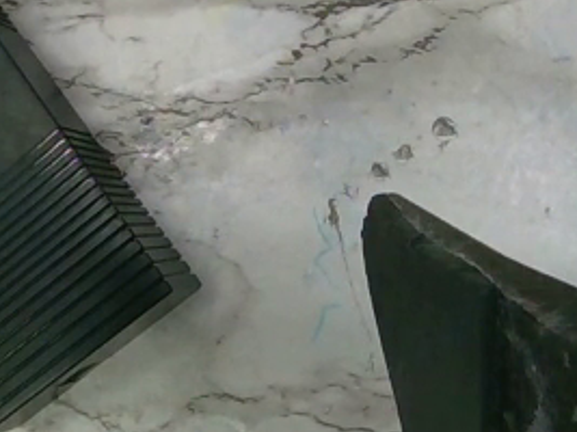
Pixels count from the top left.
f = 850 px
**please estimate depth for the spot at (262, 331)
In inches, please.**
Approx. 8.9 in.

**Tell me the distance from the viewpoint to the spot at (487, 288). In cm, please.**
Approx. 10.6 cm.

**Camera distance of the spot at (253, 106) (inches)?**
Approx. 9.0 in.

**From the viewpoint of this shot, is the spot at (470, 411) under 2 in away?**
No.

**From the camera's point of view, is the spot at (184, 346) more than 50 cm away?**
No.

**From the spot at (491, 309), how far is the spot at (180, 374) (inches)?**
Approx. 5.5 in.

